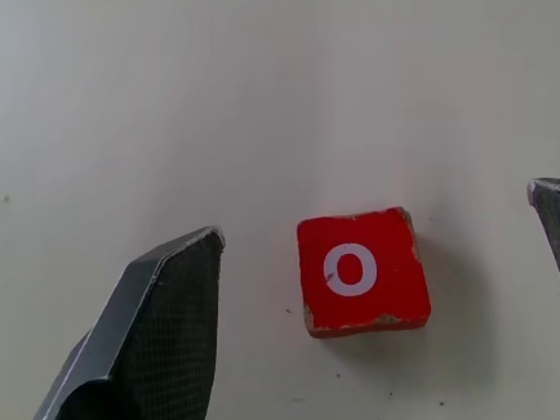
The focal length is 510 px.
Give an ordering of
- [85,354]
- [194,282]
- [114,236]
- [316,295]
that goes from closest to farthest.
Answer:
[85,354] < [194,282] < [316,295] < [114,236]

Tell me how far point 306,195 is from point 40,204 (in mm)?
86

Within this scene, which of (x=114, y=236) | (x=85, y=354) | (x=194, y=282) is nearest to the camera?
(x=85, y=354)

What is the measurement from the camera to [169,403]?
0.243ft

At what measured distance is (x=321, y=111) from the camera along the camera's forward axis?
0.168 m

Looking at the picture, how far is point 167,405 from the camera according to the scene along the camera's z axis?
0.073 meters

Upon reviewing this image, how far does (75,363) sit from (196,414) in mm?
26

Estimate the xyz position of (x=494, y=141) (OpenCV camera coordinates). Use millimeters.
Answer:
(68, -22, 158)

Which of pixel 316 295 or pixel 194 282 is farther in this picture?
pixel 316 295

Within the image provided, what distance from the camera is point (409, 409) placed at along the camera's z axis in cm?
12.4

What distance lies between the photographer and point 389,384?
4.97 inches

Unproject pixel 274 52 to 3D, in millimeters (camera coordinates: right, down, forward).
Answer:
(-2, -56, 181)

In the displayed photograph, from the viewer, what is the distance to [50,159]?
173mm

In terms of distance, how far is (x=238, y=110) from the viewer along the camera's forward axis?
171 mm

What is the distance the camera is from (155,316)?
7.3 cm

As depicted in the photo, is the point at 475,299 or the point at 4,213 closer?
the point at 475,299

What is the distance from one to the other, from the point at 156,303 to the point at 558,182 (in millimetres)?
77

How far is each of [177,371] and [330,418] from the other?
5.9 centimetres

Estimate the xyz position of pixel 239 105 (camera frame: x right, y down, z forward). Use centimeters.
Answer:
(-1.4, -3.5, 17.2)

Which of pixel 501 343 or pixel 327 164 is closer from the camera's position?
pixel 501 343

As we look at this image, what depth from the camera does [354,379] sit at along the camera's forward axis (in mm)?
127

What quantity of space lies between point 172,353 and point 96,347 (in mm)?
14
